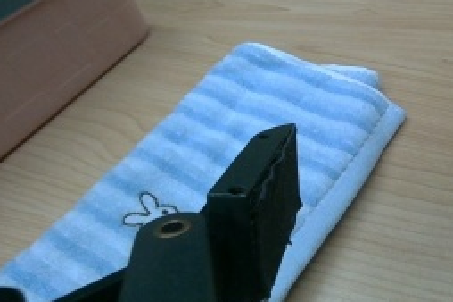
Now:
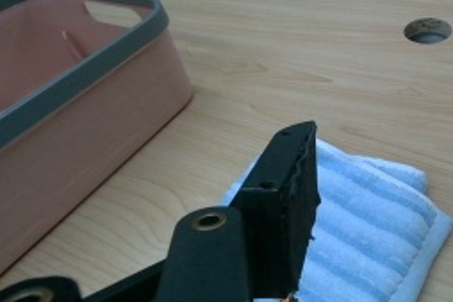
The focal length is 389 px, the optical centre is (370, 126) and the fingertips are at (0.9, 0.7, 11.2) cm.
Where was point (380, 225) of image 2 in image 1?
[331, 115]
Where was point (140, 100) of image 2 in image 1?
[88, 29]
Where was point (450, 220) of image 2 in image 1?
[403, 112]
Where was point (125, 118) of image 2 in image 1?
[74, 46]
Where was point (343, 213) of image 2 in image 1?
[295, 109]
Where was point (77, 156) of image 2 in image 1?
[24, 81]
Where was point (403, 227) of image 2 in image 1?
[354, 115]
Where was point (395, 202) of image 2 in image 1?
[346, 96]
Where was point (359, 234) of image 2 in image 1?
[310, 125]
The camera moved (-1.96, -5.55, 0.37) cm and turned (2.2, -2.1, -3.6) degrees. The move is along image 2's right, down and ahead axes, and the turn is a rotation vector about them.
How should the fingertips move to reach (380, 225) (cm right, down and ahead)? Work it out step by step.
Same point in image 1: (331, 115)
Lens distortion: small
With the camera's turn undone = (331, 115) rotated by (-2.2, 2.1, 3.6) degrees = (346, 128)
Shift in y = 128 - 225 = -97 px
Pixels from centre = 128 - 126 = 2 px
Depth = (focal length × move down - pixels from centre × move ahead) / shift = (389 × (-5.55) - 2 × 0.37) / (-97) = (-2158.95 - 0.74) / (-97) = -2159.69 / (-97) = 22.3 cm
Right of the camera = (x - centre x) × depth / focal length = (380 - 370) × 22.3 / 389 = 0.6 cm
Down from the camera = (y - centre y) × depth / focal length = (225 - 126) × 22.3 / 389 = 5.7 cm
From the fingertips = (right, down, depth) - fingertips = (0.6, 5.7, 22.3) - (0.9, 0.7, 11.2) = (-0.3, 5.0, 11.1) cm
Between the fingers? no
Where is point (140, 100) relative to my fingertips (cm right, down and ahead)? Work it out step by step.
Same point in image 1: (88, 29)
Lens distortion: small
With the camera's turn undone = (88, 29) rotated by (-2.2, 2.1, 3.6) degrees = (118, 30)
Shift in y = 30 - 100 = -70 px
Pixels from centre = 30 - 126 = -96 px
Depth = (focal length × move down - pixels from centre × move ahead) / shift = (389 × (-5.55) - (-96) × 0.37) / (-70) = (-2158.95 - (-35.52)) / (-70) = -2123.43 / (-70) = 30.3 cm
Right of the camera ≈ -18.1 cm
Down from the camera ≈ -2.0 cm
From the fingertips = (right, down, depth) - fingertips = (-18.1, -2.0, 30.3) - (0.9, 0.7, 11.2) = (-19.0, -2.7, 19.1) cm
Between the fingers? no
